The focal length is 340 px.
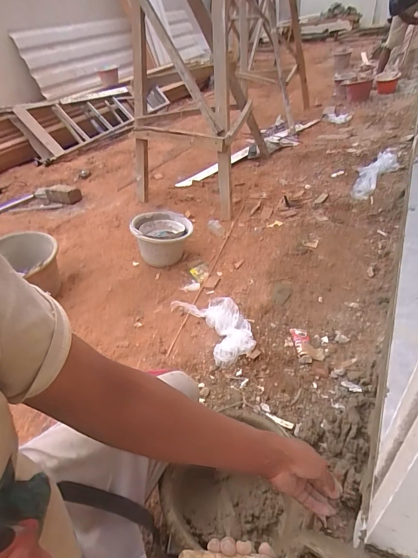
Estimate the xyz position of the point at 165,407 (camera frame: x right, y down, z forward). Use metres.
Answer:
(-0.050, 0.149, 0.395)

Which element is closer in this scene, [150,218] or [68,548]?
[68,548]

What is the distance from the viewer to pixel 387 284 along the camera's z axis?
122.7 cm

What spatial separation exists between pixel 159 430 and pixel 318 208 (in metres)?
1.57

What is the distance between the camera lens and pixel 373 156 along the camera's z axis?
221.0cm

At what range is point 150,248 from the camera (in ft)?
4.47

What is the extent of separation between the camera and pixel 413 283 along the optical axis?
89.2 centimetres

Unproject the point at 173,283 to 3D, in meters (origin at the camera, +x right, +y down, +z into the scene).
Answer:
(-0.147, 0.018, 1.415)

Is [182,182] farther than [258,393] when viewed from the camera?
Yes

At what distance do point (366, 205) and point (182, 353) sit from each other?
1.24m

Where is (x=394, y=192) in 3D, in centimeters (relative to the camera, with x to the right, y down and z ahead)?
(93.9, -44.0, 172.7)

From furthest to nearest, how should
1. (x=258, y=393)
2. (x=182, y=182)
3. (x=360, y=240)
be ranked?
(x=182, y=182) > (x=360, y=240) > (x=258, y=393)

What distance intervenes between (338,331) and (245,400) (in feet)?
1.27

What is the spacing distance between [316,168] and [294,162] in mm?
255

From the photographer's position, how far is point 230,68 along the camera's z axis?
1924mm

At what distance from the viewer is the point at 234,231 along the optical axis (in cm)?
165.0

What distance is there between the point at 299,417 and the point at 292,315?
0.39 metres

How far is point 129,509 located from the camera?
51.2 cm

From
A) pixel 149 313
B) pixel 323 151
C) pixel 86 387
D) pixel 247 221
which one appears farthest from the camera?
pixel 323 151

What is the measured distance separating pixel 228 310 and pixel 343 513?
61.4cm

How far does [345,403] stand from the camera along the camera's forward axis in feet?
2.82

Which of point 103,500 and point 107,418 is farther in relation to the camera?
point 103,500

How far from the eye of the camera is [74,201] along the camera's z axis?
2.13 meters
